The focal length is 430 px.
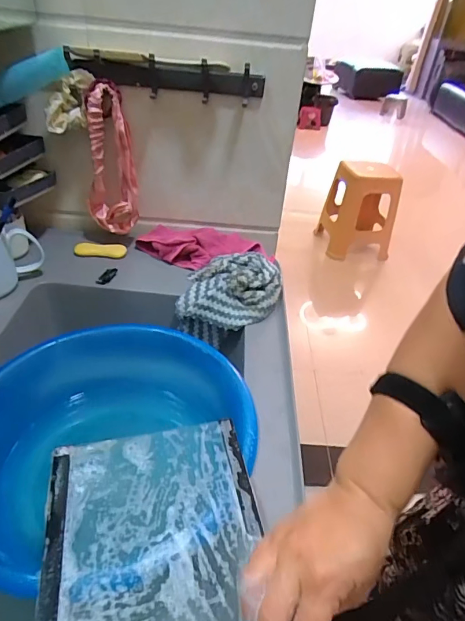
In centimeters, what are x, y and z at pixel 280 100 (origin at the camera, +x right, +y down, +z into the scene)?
(7.4, -31.9, 65.9)

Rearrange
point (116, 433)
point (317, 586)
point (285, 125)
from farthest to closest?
point (285, 125), point (116, 433), point (317, 586)

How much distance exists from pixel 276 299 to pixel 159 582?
16.35 inches

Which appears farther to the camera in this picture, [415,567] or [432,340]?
[415,567]

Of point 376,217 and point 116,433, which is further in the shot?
point 376,217

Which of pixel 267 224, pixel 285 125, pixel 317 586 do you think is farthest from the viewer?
pixel 267 224

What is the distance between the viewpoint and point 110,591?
343mm

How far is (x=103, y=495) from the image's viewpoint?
0.407 meters

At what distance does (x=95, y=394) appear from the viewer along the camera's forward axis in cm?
61.5

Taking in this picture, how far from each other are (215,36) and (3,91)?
0.309 metres

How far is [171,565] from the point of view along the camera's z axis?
360mm

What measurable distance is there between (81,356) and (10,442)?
0.136m

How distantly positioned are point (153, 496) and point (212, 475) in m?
0.059

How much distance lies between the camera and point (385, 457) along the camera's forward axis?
0.339 meters

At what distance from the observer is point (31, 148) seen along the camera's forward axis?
64.6 centimetres

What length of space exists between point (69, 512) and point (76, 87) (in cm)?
57.5

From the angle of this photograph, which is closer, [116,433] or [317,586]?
[317,586]

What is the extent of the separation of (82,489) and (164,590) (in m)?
0.121

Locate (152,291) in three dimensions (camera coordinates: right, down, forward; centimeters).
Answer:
(-12.6, -3.0, 68.5)

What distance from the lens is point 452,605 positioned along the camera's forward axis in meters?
0.355

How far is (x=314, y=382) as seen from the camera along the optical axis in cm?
157.7

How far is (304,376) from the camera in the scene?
1.604 metres

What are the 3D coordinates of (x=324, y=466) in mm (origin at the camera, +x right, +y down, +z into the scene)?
(290, 490, 1361)
